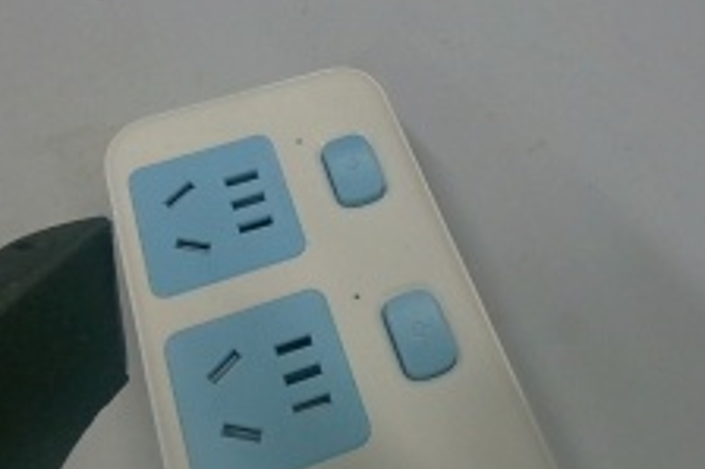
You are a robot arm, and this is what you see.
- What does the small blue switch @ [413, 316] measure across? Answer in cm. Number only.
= 1.2
